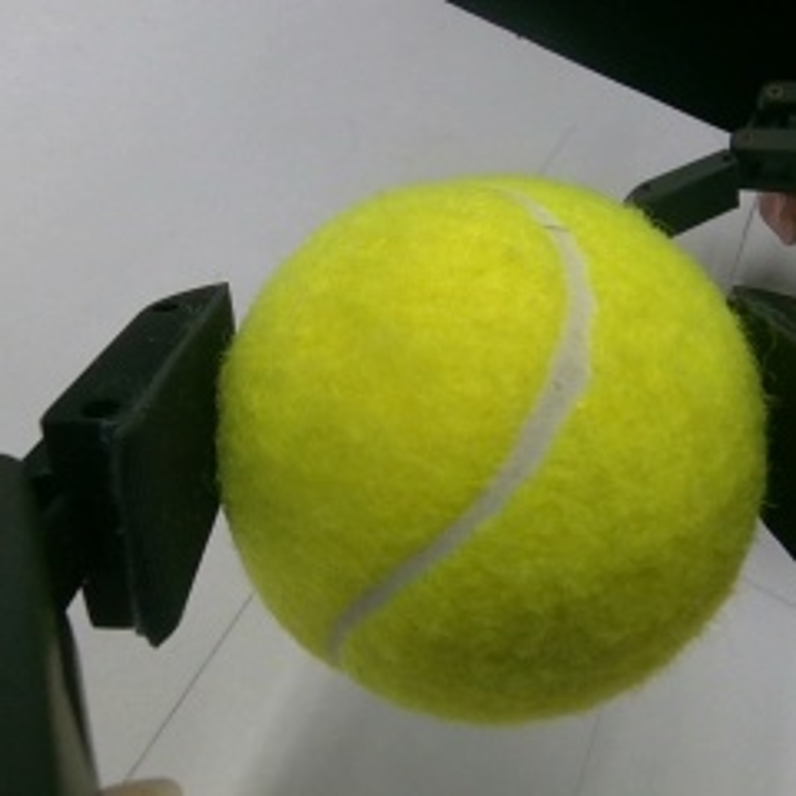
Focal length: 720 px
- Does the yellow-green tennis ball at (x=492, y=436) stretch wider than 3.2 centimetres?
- Yes.
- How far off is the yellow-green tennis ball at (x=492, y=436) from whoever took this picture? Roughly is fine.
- About 7 centimetres.
